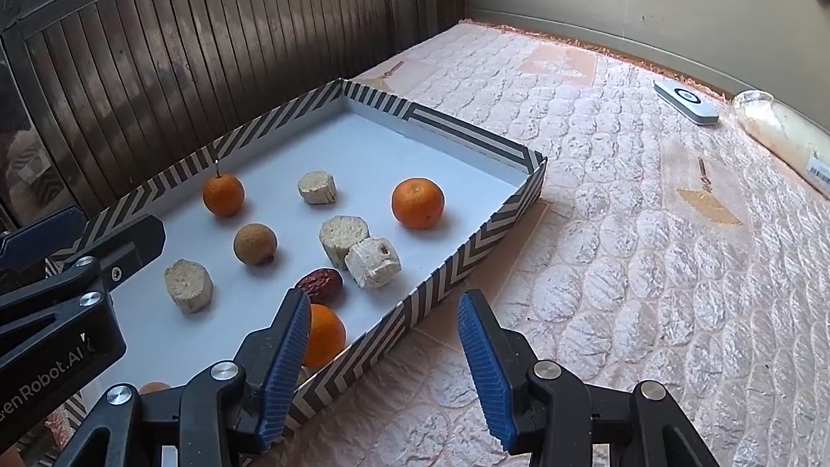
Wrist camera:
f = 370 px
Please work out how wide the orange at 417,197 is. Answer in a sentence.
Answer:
Side to side, the width of the orange at 417,197 is about 33 millimeters.
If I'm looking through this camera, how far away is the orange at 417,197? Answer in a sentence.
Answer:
Seen from the camera, the orange at 417,197 lies at a depth of 228 millimeters.
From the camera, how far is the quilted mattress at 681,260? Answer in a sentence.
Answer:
In this image, the depth of the quilted mattress is roughly 194 millimeters.
